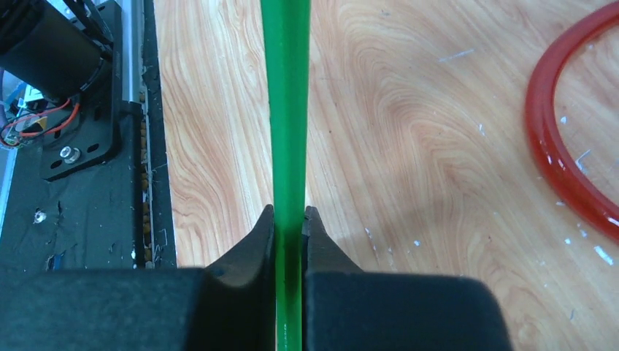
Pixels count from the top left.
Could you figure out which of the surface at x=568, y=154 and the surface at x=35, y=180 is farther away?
the surface at x=35, y=180
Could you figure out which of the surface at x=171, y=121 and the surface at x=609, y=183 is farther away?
the surface at x=171, y=121
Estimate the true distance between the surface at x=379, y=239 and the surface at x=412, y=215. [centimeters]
2.2 centimeters
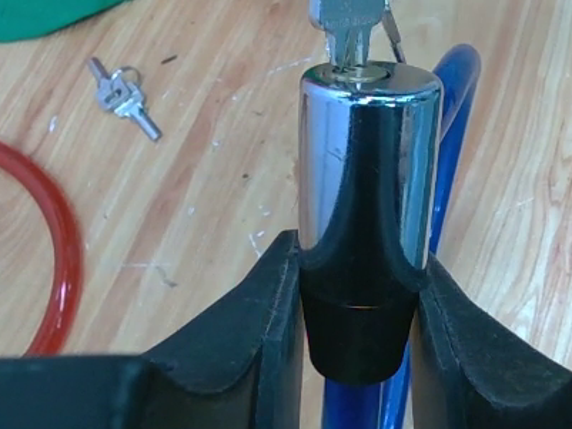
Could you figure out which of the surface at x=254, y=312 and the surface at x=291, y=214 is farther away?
the surface at x=291, y=214
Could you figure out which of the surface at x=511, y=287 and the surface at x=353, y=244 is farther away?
the surface at x=511, y=287
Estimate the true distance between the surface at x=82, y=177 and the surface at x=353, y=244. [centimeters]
27.6 centimeters
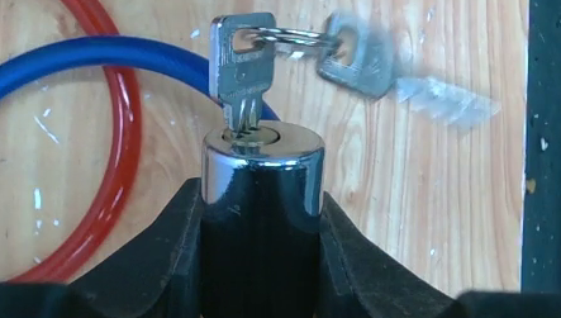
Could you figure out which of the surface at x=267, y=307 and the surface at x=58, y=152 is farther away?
the surface at x=58, y=152
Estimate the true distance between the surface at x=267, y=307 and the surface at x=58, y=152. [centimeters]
16.4 centimeters
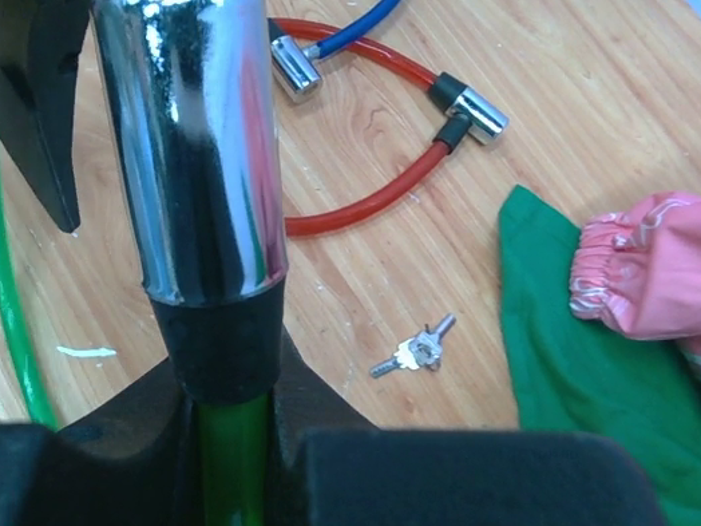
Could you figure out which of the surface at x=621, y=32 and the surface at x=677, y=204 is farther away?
the surface at x=621, y=32
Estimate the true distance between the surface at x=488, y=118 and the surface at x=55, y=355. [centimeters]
33.2 centimeters
